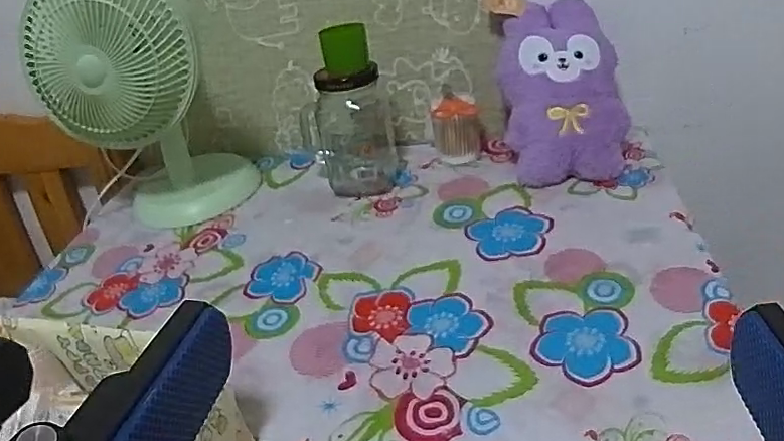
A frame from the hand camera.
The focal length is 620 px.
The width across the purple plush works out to 12.6 cm.
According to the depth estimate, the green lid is 64.2 cm from the camera.
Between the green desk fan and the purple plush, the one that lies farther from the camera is the purple plush.
